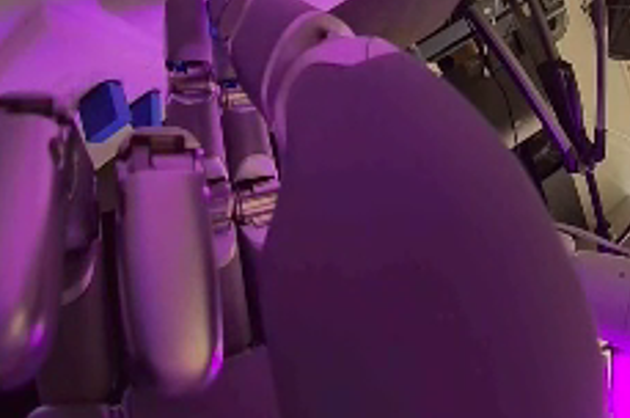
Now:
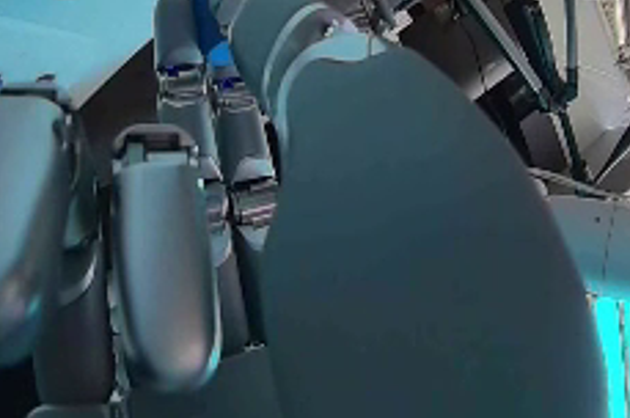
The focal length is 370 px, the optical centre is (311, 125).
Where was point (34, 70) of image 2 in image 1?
[148, 83]
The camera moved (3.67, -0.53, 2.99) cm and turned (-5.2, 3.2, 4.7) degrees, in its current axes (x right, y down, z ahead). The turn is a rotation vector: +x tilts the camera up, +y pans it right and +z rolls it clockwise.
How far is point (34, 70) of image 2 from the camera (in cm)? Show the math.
In image 1: (148, 83)
Lens distortion: too large to triangulate
Depth ~ 15.4 cm
